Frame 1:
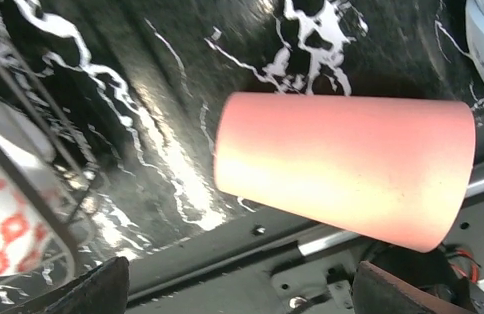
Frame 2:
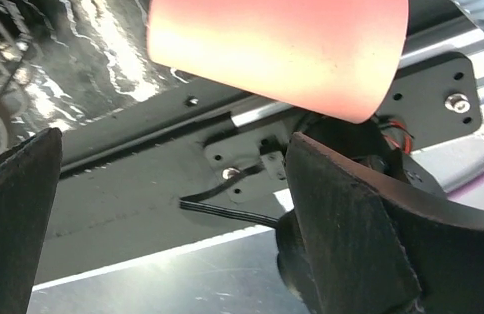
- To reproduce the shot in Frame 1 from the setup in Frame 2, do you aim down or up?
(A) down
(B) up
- (B) up
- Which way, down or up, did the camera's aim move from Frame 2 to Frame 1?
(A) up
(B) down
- (A) up
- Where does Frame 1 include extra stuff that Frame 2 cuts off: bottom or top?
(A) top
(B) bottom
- (A) top
